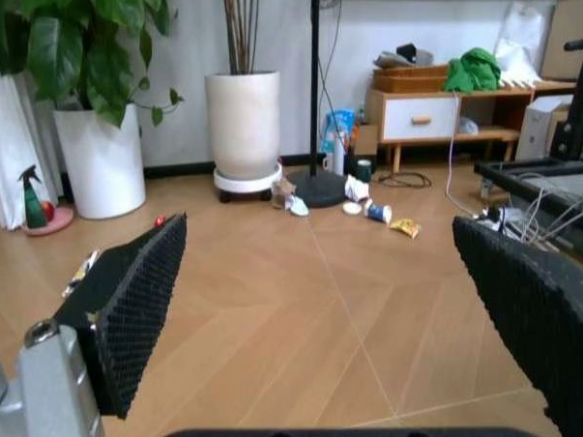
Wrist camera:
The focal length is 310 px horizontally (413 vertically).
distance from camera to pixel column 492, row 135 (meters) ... 2.02
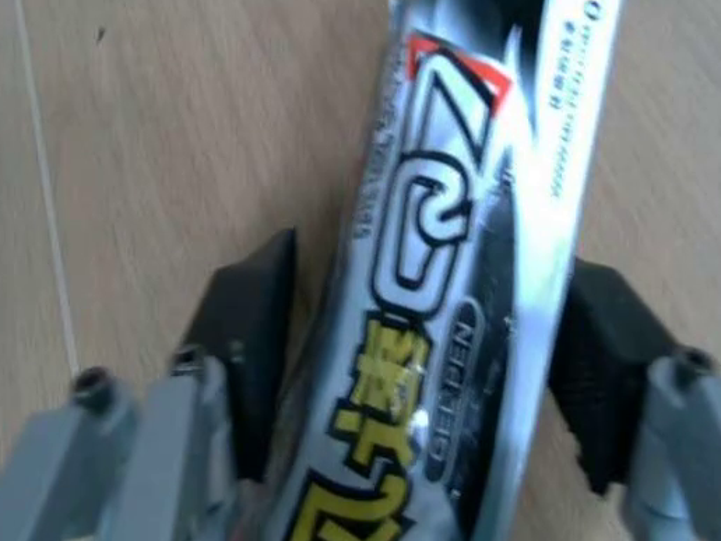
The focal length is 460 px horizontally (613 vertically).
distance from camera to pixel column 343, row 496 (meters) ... 0.09
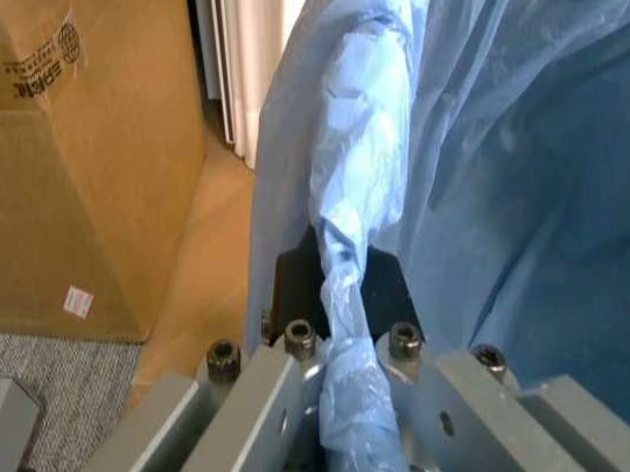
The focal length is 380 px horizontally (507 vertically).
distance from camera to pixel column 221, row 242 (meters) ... 0.62
